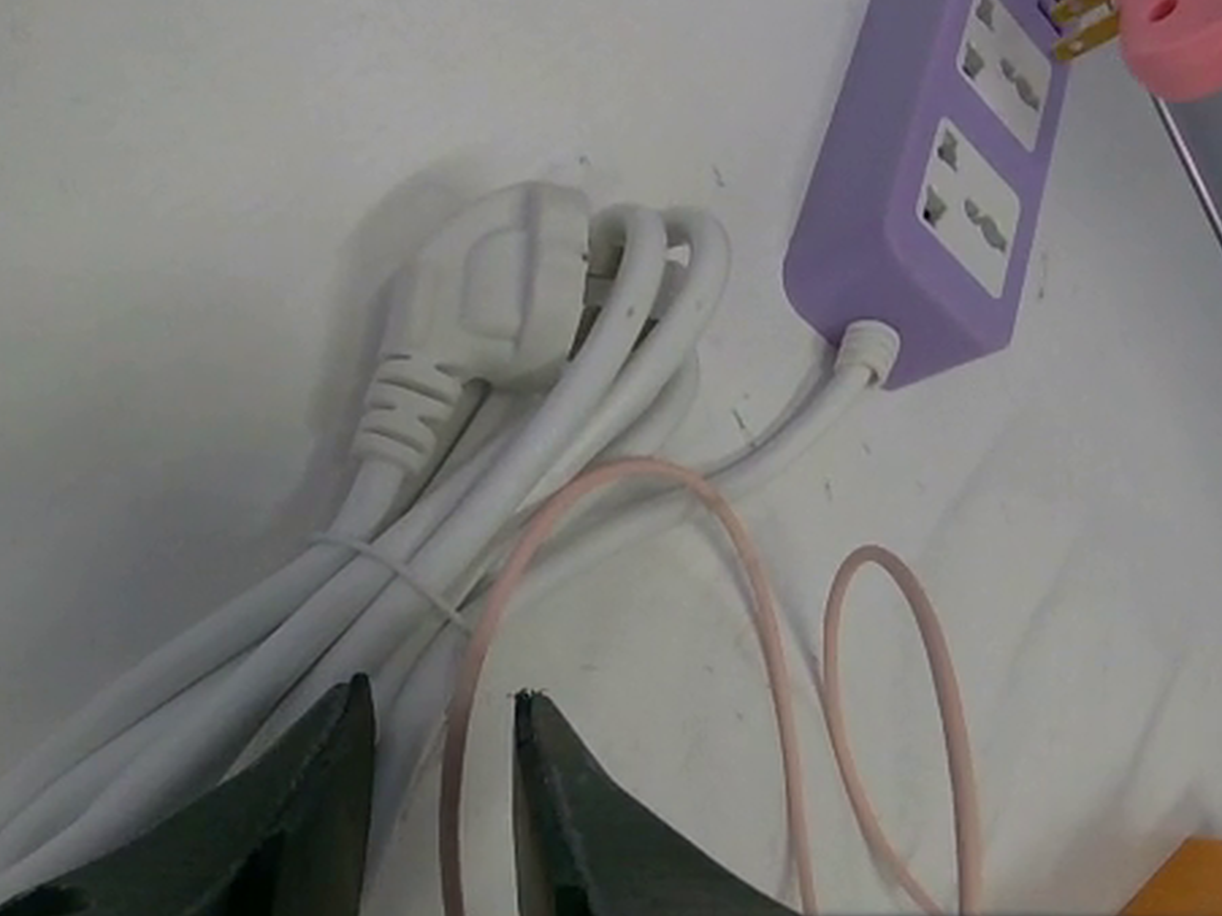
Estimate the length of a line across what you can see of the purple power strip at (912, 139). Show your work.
True span ≈ 5.6 cm
Edges: (832, 121), (1046, 170)
Span in pixels = √((1046 - 832)² + (170 - 121)²) = 220 px
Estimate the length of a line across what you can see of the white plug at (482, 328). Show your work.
True span ≈ 3.1 cm
Edges: (389, 307), (571, 350)
Span in pixels = √((571 - 389)² + (350 - 307)²) = 187 px
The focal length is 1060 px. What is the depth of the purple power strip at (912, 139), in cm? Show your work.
Distance from the camera = focal length · true span / span in pixels = 1060 · 5.6 / 220 = 27.0 cm
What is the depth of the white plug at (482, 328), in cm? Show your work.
Distance from the camera = focal length · true span / span in pixels = 1060 · 3.1 / 187 = 17.6 cm
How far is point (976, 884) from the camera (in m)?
0.267
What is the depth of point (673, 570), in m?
0.226
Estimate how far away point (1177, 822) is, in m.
0.325
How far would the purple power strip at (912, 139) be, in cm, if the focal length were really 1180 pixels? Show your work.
Distance from the camera = focal length · true span / span in pixels = 1180 · 5.6 / 220 = 30.0 cm
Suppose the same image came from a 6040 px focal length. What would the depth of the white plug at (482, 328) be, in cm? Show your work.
Distance from the camera = focal length · true span / span in pixels = 6040 · 3.1 / 187 = 100.1 cm
